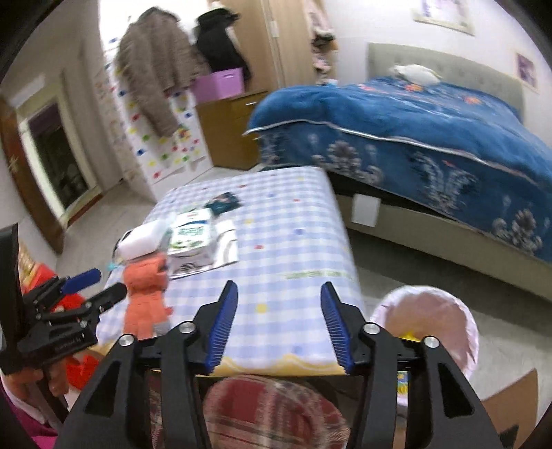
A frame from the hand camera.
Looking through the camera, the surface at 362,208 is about 64.0 centimetres away.
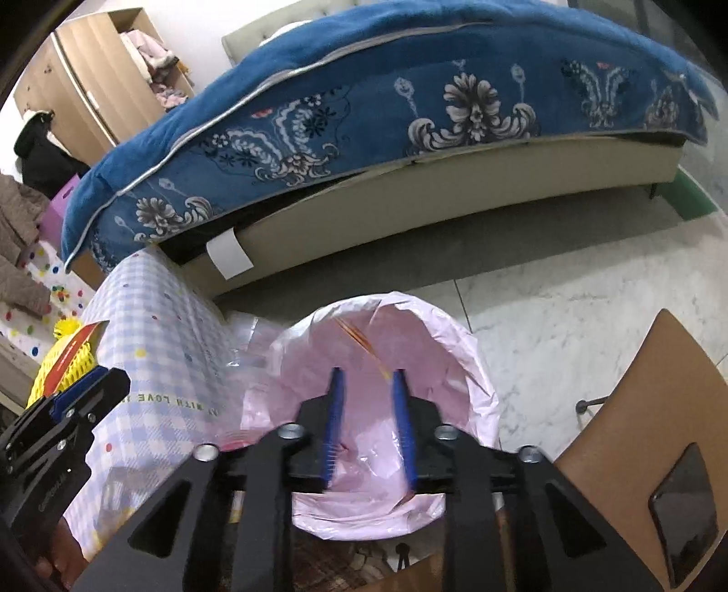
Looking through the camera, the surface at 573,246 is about 57.6 centimetres away.
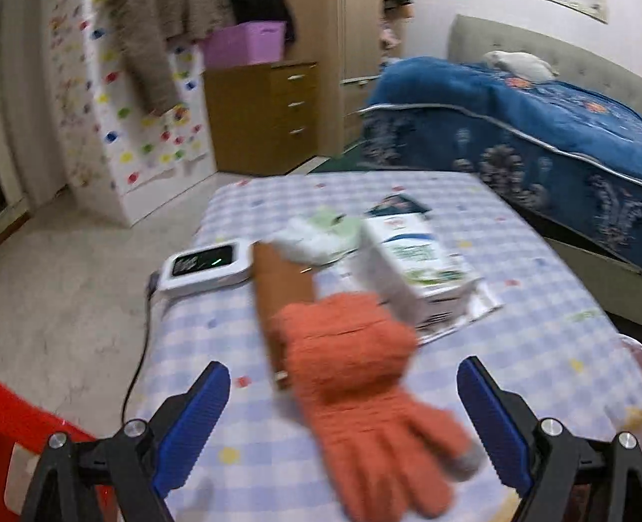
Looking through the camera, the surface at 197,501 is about 13.3 centimetres away.
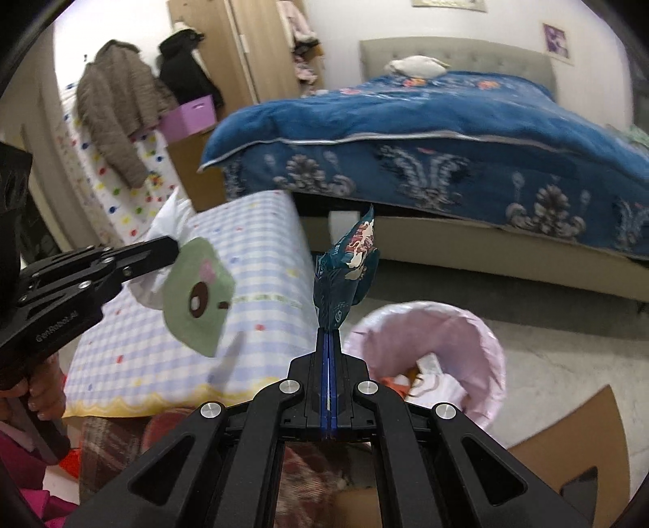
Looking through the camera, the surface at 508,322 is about 62.0 centimetres away.
